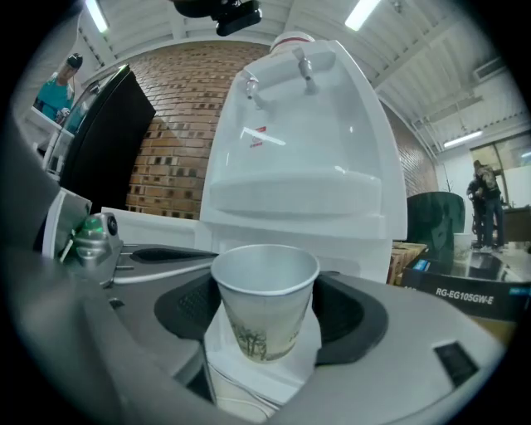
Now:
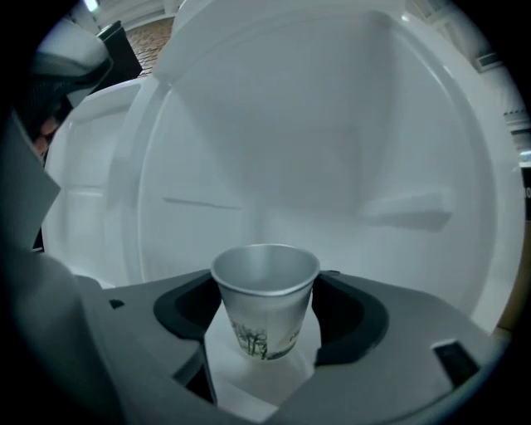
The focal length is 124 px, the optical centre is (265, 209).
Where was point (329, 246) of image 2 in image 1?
hidden
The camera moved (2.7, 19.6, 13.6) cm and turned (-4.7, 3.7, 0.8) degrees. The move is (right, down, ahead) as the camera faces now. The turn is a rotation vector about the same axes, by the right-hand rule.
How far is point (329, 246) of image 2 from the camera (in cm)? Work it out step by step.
Same point in image 1: hidden, so can't triangulate
Estimated depth ≈ 30.2 cm
